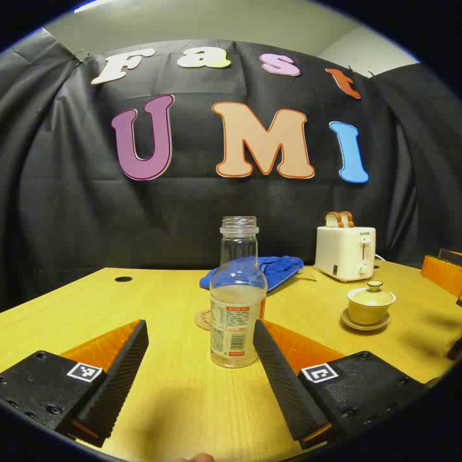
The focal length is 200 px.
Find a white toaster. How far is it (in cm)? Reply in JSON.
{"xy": [346, 244], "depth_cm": 41.6}
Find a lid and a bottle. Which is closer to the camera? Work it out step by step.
Lid: at (369, 296), depth ≈ 23.1 cm
Bottle: at (238, 284), depth ≈ 17.6 cm
Depths: 17.6 < 23.1
Answer: bottle
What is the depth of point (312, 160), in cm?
55.9
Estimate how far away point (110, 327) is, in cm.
29.1
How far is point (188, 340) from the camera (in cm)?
26.6
